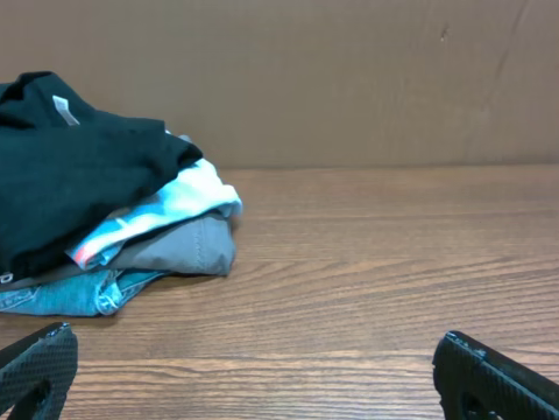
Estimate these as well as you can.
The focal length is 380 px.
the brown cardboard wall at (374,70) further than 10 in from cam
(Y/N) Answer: Y
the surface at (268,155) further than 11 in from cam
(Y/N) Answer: Y
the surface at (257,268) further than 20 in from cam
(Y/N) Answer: N
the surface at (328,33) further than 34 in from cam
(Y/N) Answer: N
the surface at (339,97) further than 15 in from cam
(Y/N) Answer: Y
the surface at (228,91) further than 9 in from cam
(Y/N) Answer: Y
